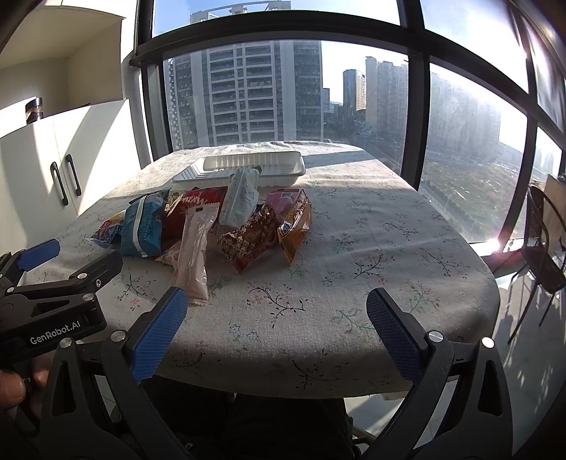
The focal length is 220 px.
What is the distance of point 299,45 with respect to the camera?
63.9 centimetres

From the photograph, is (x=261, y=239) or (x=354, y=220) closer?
(x=261, y=239)

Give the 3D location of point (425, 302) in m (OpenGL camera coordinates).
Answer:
(0.147, -0.074, -0.170)

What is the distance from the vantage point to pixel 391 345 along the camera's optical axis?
2.93 inches

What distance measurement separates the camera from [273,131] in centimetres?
84.7

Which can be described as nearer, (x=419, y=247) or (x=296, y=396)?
(x=296, y=396)

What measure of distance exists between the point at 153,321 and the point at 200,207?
7.28 inches

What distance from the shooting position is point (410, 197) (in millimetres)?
370

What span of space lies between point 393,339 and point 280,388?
0.366 ft

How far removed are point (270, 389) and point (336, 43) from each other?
1015 millimetres

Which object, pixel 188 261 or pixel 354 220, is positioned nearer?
pixel 188 261

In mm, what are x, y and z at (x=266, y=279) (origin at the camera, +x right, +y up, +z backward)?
(-9, -52, -217)

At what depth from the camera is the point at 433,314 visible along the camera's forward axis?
156 mm

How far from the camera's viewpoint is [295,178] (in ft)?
1.326

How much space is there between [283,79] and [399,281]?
2.754 ft

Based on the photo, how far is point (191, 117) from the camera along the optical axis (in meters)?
0.824

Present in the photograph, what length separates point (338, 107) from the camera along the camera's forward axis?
772 mm

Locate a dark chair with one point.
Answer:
(541, 241)
